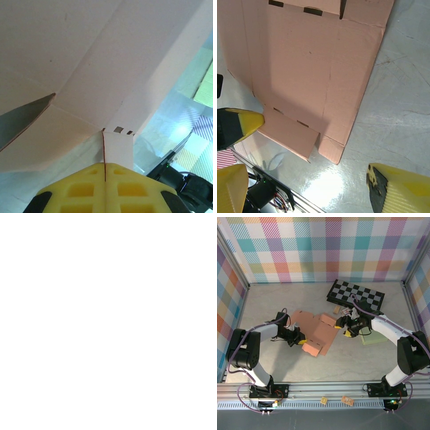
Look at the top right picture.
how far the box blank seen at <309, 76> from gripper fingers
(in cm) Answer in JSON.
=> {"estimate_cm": 13.8}
